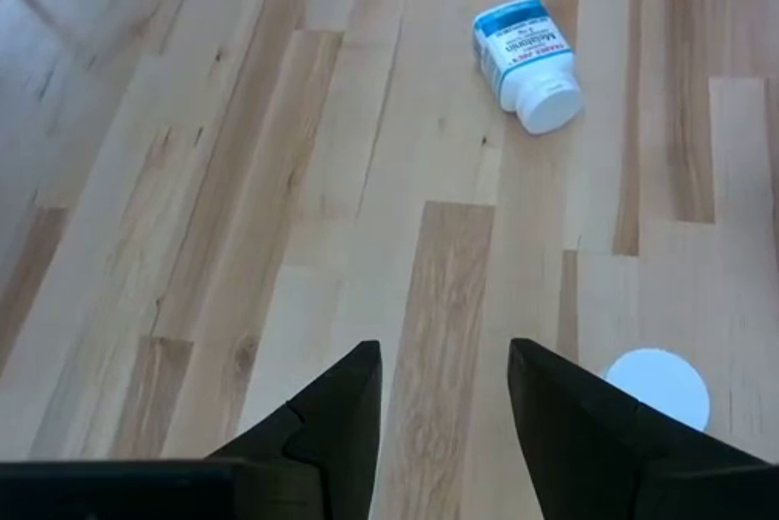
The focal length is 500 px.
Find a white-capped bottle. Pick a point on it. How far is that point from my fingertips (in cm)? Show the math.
Where the fingertips would meet: pixel (444, 364), depth ≈ 11.0 cm
White-capped bottle: pixel (526, 59), depth ≈ 31.3 cm
Ahead = object depth − fingertip depth = 31.3 − 11.0 = 20.3 cm
Right of the fingertips ≈ 7.1 cm
Down from the fingertips ≈ -15.6 cm
Straight-line distance = √(ahead² + right² + down²) = √(20.3² + 7.1² + (-15.6)²) = 26.6 cm
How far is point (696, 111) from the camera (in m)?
0.327
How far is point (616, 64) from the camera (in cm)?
34.9
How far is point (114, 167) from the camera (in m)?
0.382
